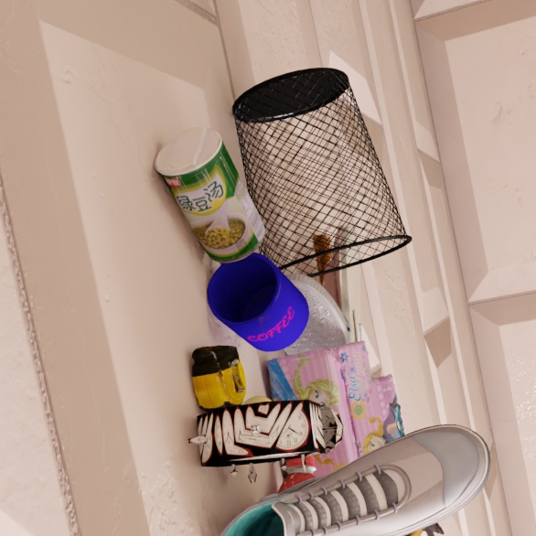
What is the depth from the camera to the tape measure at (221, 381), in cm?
80.0
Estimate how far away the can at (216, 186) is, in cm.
81.7
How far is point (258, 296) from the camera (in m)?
0.84
